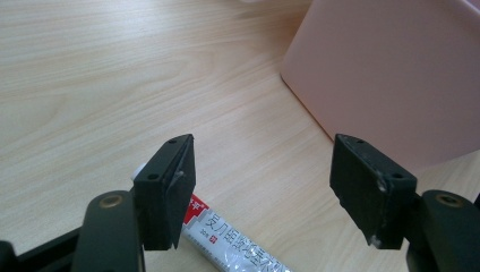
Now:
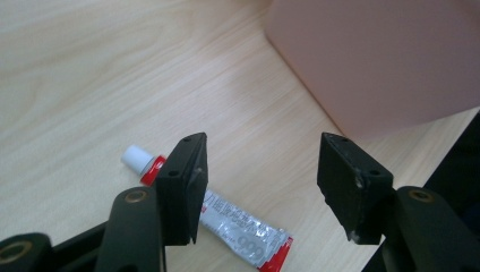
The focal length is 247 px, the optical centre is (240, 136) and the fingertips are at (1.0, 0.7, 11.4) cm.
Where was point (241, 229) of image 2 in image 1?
[255, 268]
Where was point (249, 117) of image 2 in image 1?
[264, 150]
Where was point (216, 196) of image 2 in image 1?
[228, 226]
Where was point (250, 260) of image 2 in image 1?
out of view
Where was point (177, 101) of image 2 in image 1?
[193, 128]
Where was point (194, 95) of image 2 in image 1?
[210, 124]
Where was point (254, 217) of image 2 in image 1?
[269, 254]
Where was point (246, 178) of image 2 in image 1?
[260, 212]
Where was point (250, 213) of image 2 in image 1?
[265, 250]
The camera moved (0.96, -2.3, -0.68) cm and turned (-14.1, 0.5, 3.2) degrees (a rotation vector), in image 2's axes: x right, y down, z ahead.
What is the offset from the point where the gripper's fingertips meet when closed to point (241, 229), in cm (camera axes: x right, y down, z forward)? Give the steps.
Match in image 1: (255, 268)
Lens distortion: small
With the camera's turn undone = (255, 268) rotated by (14.1, -0.5, -3.2) degrees = (257, 197)
Disparity in y = 197 - 229 = -32 px
Pixels from centre = 197 - 136 = 61 px
Depth = (focal length × move down - pixels from centre × move ahead) / disparity = (247 × (-2.3) - 61 × (-0.68)) / (-32) = (-568.1 - (-41.48)) / (-32) = -526.62 / (-32) = 16.5 cm
Right of the camera = (x - centre x) × depth / focal length = (241 - 240) × 16.5 / 247 = 0.1 cm
Down from the camera = (y - centre y) × depth / focal length = (229 - 136) × 16.5 / 247 = 6.2 cm
From the fingertips = (right, down, depth) - fingertips = (0.1, 6.2, 16.5) - (1.0, 0.7, 11.4) = (-0.9, 5.5, 5.1) cm
If I closed now, would that point be between the fingertips? no
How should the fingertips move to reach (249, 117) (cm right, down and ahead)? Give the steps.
Match in image 1: (264, 150)
Lens distortion: small
With the camera's turn undone = (264, 150) rotated by (14.1, -0.5, -3.2) degrees = (261, 87)
Disparity in y = 87 - 117 = -30 px
Pixels from centre = 87 - 136 = -49 px
Depth = (focal length × move down - pixels from centre × move ahead) / disparity = (247 × (-2.3) - (-49) × (-0.68)) / (-30) = (-568.1 - 33.32) / (-30) = -601.42 / (-30) = 20.0 cm
Right of the camera = (x - centre x) × depth / focal length = (249 - 240) × 20.0 / 247 = 0.7 cm
Down from the camera = (y - centre y) × depth / focal length = (117 - 136) × 20.0 / 247 = -1.5 cm
From the fingertips = (right, down, depth) - fingertips = (0.7, -1.5, 20.0) - (1.0, 0.7, 11.4) = (-0.3, -2.2, 8.6) cm
If I closed now, would that point be between the fingertips? no
